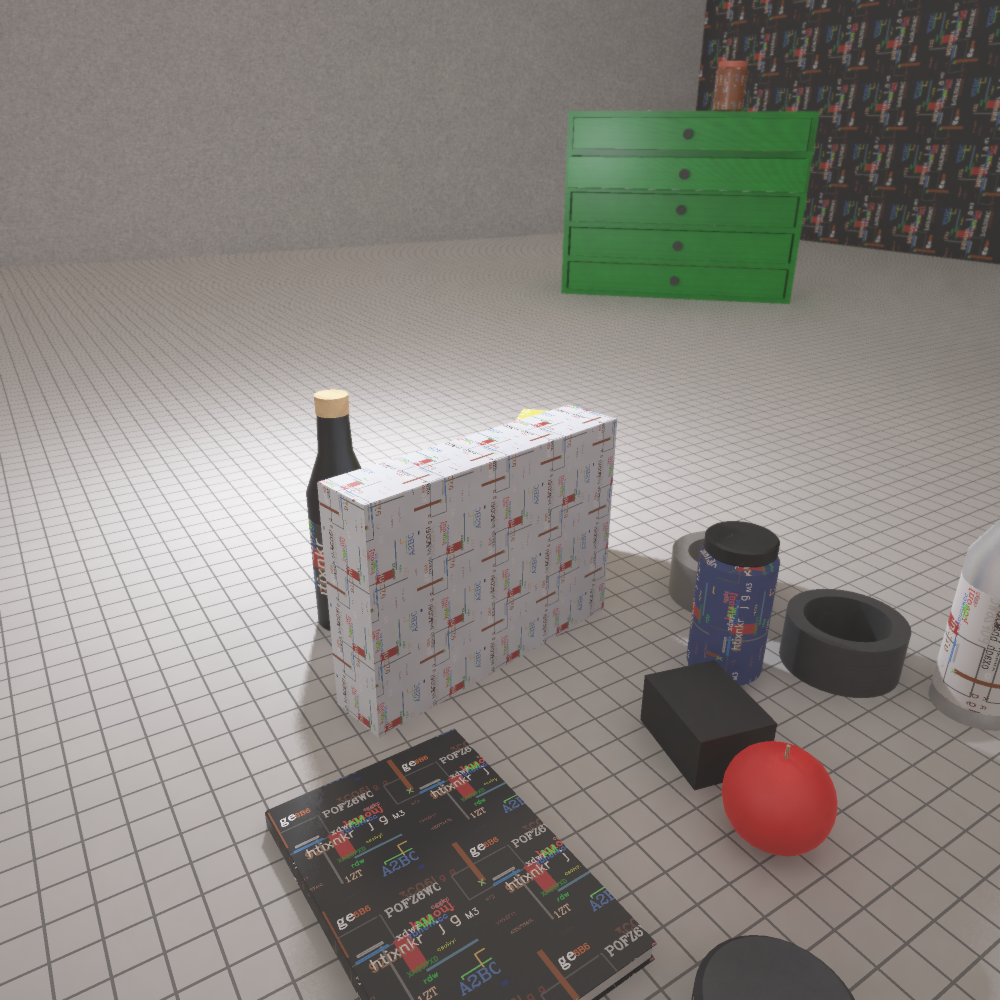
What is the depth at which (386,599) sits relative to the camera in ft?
1.976

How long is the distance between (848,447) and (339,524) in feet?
3.138

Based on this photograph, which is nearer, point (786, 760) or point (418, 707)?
point (786, 760)

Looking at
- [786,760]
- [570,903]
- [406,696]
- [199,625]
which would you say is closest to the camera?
[570,903]

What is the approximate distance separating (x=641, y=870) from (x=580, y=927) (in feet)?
0.235

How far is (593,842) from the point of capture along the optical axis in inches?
21.69

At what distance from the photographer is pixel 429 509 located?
606mm

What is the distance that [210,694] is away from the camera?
2.274ft

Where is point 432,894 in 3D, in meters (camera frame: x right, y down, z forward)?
(-0.042, 0.243, 0.495)

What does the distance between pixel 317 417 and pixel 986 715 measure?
2.014 ft

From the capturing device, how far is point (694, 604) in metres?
0.707

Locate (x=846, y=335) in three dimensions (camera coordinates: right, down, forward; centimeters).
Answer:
(86.4, -41.0, 200.5)

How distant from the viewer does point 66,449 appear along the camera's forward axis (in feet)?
4.034

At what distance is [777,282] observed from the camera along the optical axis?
7.735ft

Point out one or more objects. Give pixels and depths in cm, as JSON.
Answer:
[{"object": "book", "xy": [452, 885], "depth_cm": 50.2}, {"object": "box", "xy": [702, 720], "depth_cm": 59.7}]

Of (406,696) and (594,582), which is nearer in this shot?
(406,696)

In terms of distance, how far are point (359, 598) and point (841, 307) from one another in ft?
7.078

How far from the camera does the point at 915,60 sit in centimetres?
331.1
